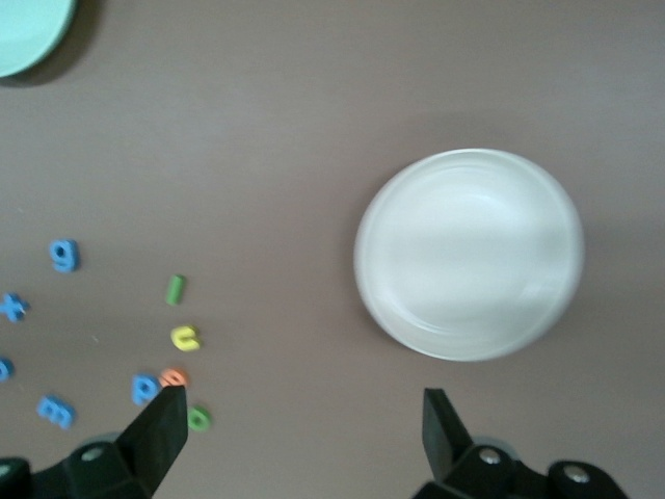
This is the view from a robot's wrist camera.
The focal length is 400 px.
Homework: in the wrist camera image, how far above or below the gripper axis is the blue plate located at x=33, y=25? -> Up by 0.244 m.
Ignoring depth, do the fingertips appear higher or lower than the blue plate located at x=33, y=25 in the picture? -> Lower.
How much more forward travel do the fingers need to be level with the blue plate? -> 0.241 m.
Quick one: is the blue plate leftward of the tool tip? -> Yep.
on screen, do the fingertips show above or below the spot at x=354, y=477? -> Above.
